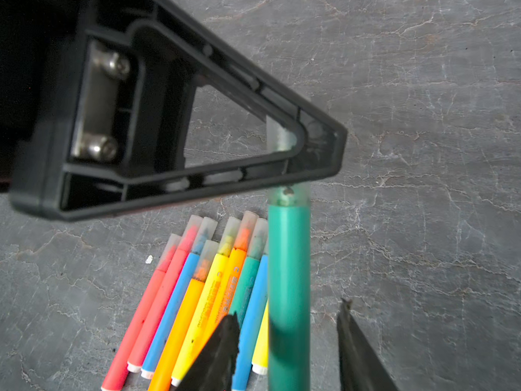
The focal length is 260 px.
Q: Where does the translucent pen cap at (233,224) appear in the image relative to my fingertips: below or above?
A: above
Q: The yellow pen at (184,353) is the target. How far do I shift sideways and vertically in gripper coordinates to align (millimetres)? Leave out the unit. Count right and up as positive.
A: (-78, -121)
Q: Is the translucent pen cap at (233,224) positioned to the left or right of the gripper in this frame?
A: left
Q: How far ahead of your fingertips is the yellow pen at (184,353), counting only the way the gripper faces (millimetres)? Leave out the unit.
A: 66
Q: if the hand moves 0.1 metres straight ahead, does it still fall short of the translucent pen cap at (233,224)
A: yes
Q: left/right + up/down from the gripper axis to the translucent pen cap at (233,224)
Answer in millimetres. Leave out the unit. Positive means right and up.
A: (-47, -60)
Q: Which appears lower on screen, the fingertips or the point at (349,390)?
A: the point at (349,390)
